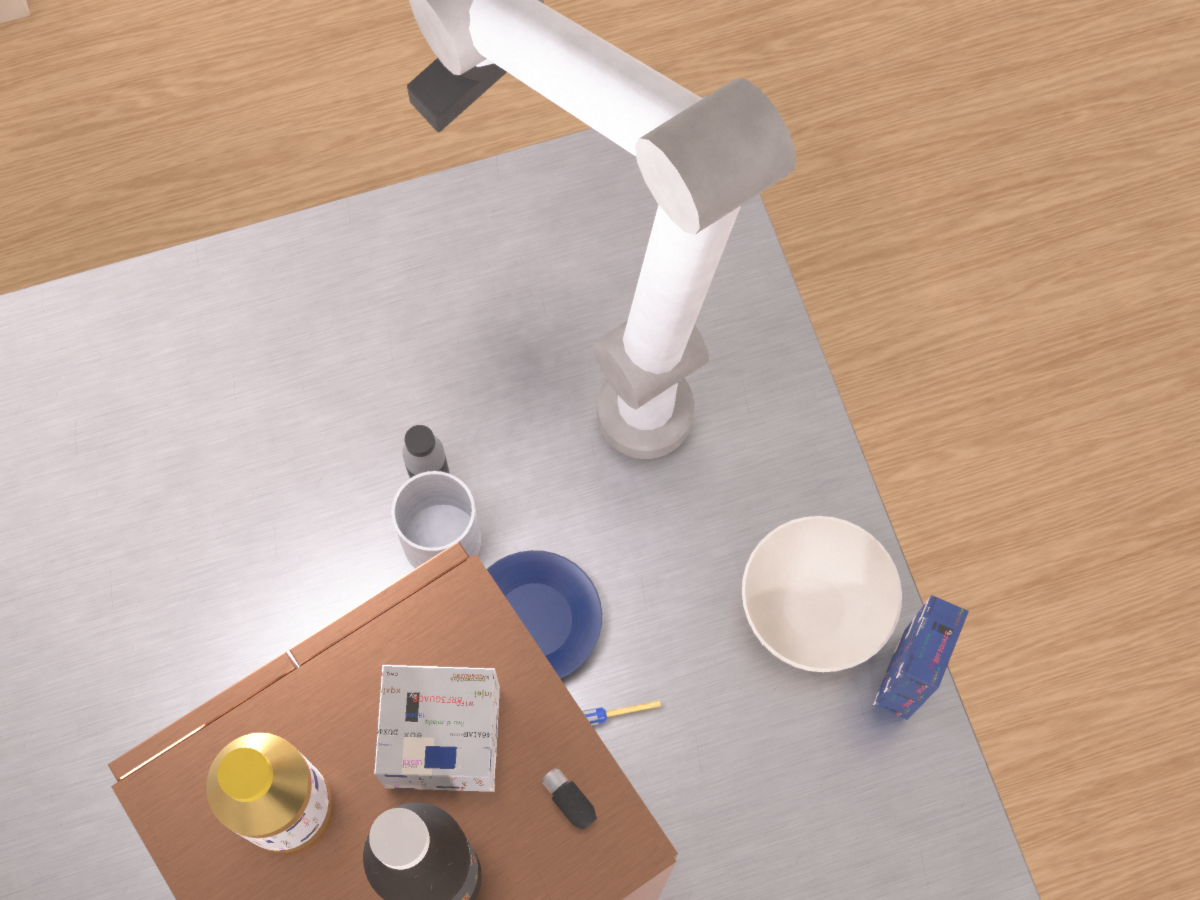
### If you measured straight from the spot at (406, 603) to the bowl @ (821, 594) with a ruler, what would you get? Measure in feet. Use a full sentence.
The distance of the spot at (406, 603) from the bowl @ (821, 594) is about 2.4ft.

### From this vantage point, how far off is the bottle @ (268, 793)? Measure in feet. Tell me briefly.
The camera is separated from the bottle @ (268, 793) by 3.3ft.

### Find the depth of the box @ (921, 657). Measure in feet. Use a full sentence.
From the viewpoint of this photo, the box @ (921, 657) is 5.2ft away.

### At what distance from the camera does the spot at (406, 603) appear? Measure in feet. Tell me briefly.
The spot at (406, 603) is at a depth of 3.8ft.

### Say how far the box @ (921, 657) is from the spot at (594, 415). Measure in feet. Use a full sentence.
Measured point to point, the box @ (921, 657) and the spot at (594, 415) are 1.5ft apart.

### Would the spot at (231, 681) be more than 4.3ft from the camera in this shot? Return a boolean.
True

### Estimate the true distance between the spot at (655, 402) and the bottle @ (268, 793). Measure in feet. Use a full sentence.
A string stretched from the spot at (655, 402) to the bottle @ (268, 793) would measure 2.7ft.

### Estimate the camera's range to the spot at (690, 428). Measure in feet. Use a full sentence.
The range from the camera to the spot at (690, 428) is 6.0ft.

